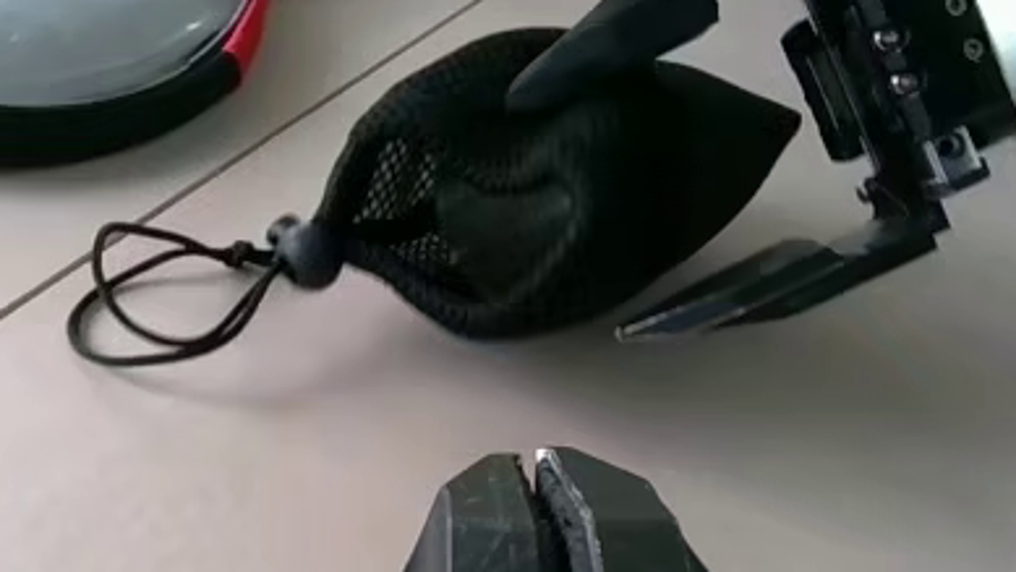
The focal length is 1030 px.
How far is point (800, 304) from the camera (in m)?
0.233
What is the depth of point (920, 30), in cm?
21.2
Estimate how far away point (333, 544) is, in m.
0.207
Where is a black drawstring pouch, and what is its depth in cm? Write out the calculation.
Pixel: (515, 225)
Edge pixels: (374, 109), (488, 338)
Size in pixels = sqrt((488 - 374)^2 + (338 - 109)^2) = 256 px
Actual size ≈ 5.8 cm
Depth = focal length * actual size / size in pixels = 1030 * 5.8 / 256 = 23.3 cm
